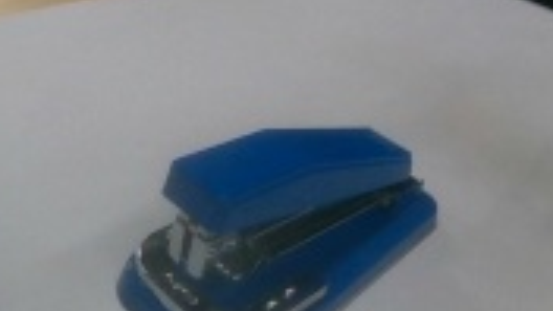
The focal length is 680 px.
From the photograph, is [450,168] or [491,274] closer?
[491,274]

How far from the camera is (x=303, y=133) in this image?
0.23 meters

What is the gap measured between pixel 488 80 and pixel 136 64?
21.3 centimetres

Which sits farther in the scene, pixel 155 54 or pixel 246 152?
pixel 155 54

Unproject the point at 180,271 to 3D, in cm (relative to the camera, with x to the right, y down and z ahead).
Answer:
(-3.1, 3.7, 21.6)

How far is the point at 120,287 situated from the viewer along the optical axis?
0.22 m

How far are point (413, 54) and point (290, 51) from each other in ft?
0.27

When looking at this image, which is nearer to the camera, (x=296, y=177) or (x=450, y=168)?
(x=296, y=177)

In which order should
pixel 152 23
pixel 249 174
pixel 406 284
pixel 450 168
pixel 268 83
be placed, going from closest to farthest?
pixel 249 174, pixel 406 284, pixel 450 168, pixel 268 83, pixel 152 23

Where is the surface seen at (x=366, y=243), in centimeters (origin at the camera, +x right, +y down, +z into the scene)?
(3.3, 3.3, 25.7)

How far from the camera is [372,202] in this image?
0.860 feet

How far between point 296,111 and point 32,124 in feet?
0.42

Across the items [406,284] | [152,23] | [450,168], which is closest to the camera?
[406,284]

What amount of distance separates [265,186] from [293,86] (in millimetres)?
179

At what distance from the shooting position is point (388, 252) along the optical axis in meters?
0.26

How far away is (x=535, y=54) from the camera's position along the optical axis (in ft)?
1.55

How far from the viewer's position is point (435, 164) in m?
0.33

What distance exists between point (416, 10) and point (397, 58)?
0.09 m

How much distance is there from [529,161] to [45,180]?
0.771 feet

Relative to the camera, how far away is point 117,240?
0.809 ft

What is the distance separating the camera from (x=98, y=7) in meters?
0.41

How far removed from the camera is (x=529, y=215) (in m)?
0.31

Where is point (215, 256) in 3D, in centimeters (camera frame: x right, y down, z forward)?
(-1.9, 3.0, 20.3)
